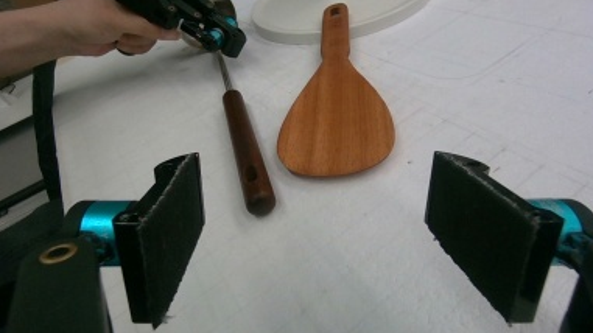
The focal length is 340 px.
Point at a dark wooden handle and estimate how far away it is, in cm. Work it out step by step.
Position in the image: (254, 175)
Edges: (235, 155), (259, 149)
Size in pixels = √((259 − 235)² + (155 − 149)²) = 25 px
Actual size ≈ 1.6 cm
Distance = focal length × actual size / size in pixels = 340 × 1.6 / 25 = 21.8 cm
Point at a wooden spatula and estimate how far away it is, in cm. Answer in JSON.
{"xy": [336, 139], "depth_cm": 21.5}
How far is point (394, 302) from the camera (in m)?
0.14
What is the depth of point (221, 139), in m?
0.26
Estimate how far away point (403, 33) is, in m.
0.30
